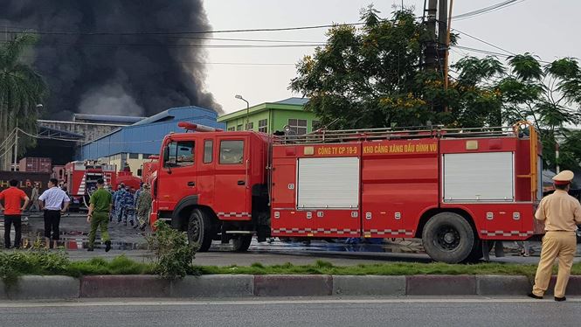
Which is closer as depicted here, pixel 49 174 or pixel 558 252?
pixel 558 252

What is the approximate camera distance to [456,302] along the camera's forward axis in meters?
8.02

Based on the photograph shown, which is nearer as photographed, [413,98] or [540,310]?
[540,310]

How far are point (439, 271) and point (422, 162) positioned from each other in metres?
3.88

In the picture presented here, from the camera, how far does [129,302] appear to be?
25.5 ft

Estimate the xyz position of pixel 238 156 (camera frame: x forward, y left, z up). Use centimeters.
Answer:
(1410, 115, 14)

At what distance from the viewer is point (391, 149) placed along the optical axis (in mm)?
12664

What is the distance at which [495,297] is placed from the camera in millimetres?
8438

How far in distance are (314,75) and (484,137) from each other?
8.26 meters

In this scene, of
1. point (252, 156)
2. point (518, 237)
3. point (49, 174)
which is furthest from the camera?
point (49, 174)

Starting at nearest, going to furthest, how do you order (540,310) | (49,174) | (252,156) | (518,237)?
(540,310), (518,237), (252,156), (49,174)

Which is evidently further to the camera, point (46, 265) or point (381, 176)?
point (381, 176)

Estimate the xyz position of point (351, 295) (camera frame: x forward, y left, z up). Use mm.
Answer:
(8477, -805, -1730)

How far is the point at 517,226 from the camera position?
454 inches

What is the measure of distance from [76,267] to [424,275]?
14.8 feet

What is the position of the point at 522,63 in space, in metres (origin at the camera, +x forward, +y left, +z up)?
(20.86, -7.50, 3.24)

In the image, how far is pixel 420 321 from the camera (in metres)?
6.87

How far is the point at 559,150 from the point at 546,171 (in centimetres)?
227

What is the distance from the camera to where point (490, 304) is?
785cm

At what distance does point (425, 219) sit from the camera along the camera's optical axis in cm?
1248

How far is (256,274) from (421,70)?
11.8 meters

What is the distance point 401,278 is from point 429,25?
11823mm

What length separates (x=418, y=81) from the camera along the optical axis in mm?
18109
